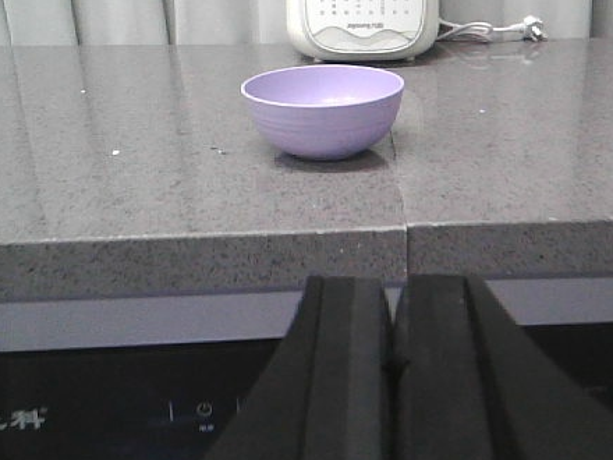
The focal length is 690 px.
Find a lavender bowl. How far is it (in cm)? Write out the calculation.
Pixel: (319, 112)
Opposite edges: (250, 112), (397, 112)
Apparent size = 397 − 250 = 147 px
True size ≈ 11.6 cm
Depth = focal length × true size / apparent size = 690 × 11.6 / 147 = 54.4 cm
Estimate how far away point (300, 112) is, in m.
0.511
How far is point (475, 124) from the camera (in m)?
0.657
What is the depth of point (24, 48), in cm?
101.4
